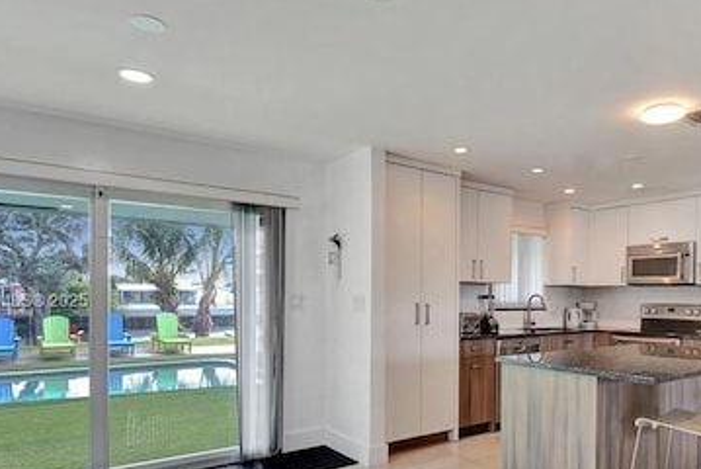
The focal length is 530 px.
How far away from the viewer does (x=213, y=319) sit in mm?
4515

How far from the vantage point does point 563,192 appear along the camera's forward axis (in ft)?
18.0

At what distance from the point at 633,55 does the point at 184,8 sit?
76.1 inches

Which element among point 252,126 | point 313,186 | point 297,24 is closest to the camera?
point 297,24

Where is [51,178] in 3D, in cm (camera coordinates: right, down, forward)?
(-186, -32, 396)

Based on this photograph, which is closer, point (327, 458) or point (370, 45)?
point (370, 45)

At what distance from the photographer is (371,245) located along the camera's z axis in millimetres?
4191

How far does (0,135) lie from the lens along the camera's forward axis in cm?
384

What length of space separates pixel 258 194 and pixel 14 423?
2272mm

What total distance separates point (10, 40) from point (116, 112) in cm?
97

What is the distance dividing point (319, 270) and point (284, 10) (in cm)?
276

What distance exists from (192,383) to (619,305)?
485 centimetres

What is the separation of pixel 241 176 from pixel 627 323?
4685 mm

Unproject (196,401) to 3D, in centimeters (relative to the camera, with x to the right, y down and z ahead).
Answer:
(-120, 137, 446)

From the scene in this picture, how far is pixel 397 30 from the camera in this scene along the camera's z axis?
236 cm

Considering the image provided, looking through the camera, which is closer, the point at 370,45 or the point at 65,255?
the point at 370,45

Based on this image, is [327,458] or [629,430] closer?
[629,430]

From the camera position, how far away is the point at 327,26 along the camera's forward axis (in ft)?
7.89

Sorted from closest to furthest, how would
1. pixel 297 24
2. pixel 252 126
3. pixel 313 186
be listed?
pixel 297 24 → pixel 252 126 → pixel 313 186

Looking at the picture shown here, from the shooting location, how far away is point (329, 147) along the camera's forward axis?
4.36m

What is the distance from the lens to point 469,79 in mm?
2800

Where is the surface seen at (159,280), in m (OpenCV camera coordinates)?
(-1.39, 0.38, 4.37)

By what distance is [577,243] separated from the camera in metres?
5.85
